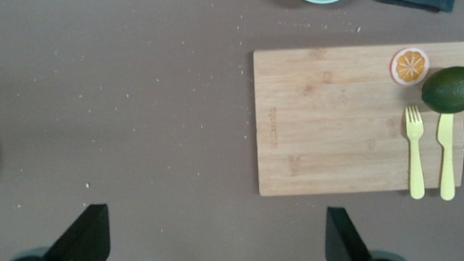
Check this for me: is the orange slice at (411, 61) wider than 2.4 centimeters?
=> yes
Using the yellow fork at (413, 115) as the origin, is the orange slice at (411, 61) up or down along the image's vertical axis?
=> up
